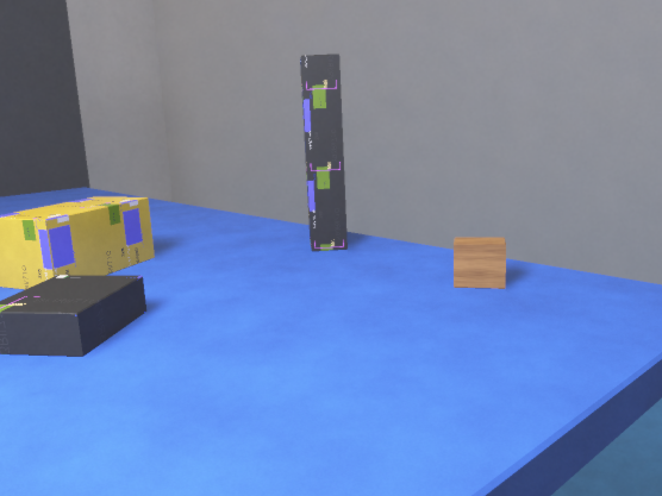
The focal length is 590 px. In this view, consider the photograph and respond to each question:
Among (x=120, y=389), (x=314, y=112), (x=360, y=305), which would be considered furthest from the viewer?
(x=314, y=112)

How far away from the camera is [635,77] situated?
95.02 inches

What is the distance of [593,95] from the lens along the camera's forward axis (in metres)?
2.512

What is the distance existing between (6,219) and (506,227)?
2574mm

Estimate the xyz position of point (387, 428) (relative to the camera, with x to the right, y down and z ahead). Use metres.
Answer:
(0.026, 0.085, 0.281)

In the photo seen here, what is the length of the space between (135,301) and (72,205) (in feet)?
0.685

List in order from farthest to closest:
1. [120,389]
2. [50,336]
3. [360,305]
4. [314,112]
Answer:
[314,112], [360,305], [50,336], [120,389]

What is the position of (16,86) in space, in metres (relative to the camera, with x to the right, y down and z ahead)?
(-0.689, -0.354, 1.281)

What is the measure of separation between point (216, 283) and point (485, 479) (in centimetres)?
34.4

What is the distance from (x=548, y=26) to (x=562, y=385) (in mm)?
2592

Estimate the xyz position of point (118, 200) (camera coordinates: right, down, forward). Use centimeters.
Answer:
(-22.3, -5.0, 61.8)

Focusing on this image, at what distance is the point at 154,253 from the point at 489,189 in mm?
2418

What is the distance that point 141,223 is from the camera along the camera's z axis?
624mm

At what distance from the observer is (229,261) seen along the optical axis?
2.026 feet

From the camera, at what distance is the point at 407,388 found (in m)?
0.320

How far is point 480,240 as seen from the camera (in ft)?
1.604

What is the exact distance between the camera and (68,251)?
0.538 m

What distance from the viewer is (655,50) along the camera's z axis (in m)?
2.354

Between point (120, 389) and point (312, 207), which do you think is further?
point (312, 207)

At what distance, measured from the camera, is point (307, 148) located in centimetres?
61.6

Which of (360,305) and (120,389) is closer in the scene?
(120,389)

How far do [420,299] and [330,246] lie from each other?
0.193 m

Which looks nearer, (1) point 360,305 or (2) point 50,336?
(2) point 50,336
